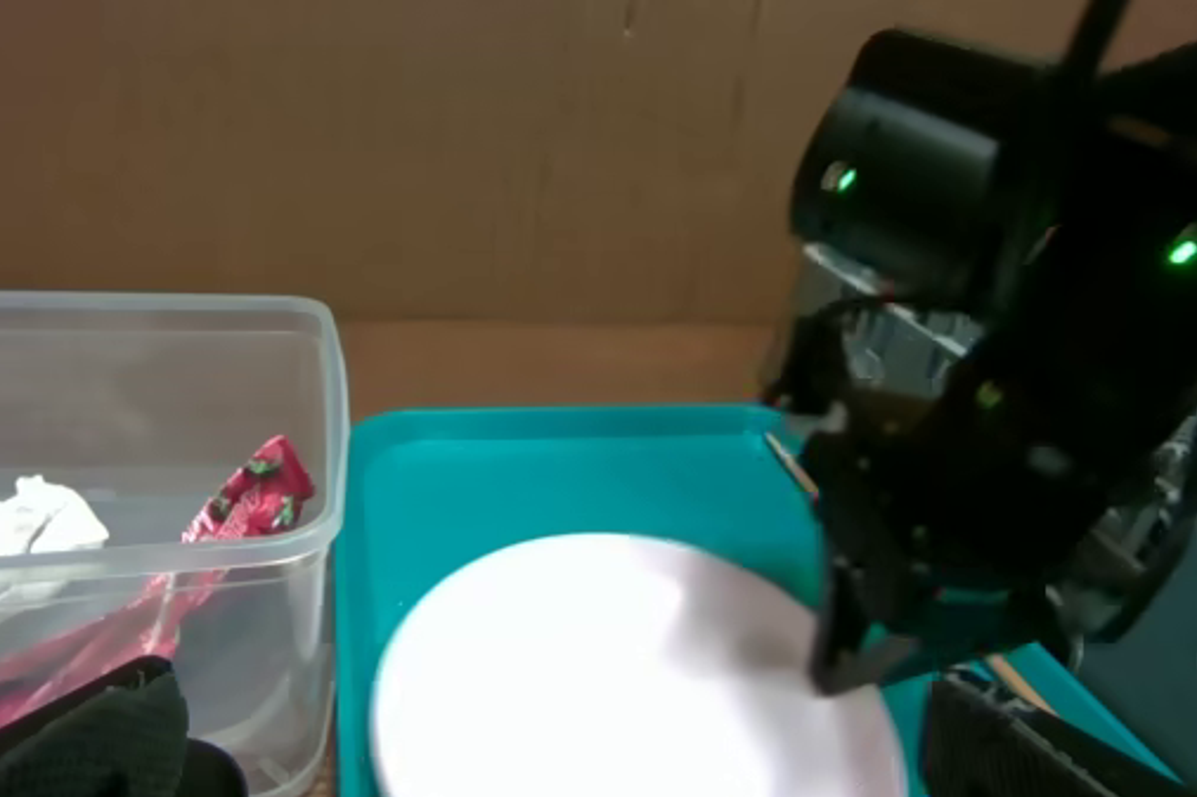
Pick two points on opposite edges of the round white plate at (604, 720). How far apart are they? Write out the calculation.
Real size ≈ 19.3 cm
Edge pixels: (374, 692), (876, 692)
Apparent size = 876 - 374 = 502 px
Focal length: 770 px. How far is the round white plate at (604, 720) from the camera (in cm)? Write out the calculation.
Distance = focal length × real size / apparent size = 770 × 19.3 / 502 = 29.6 cm
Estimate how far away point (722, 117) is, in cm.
58.5
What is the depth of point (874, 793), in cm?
27.0
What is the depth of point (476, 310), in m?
0.623
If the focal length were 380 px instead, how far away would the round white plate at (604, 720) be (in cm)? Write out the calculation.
Distance = focal length × real size / apparent size = 380 × 19.3 / 502 = 14.6 cm
